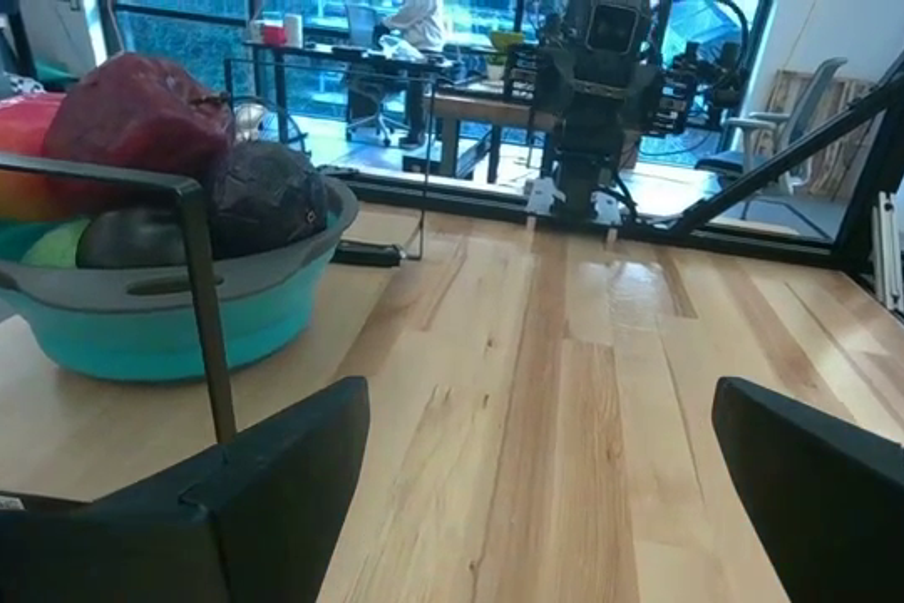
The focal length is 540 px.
Suppose you drive the end effector forward by 240 millimeters. Would you still come up short of the bowl seen at (166, 327)? Answer yes or no.
Answer:
No
How far is the bowl seen at (166, 327) laterally from where the fingertips are (millimetres)? Digits only. Count right as positive.
Answer:
-169
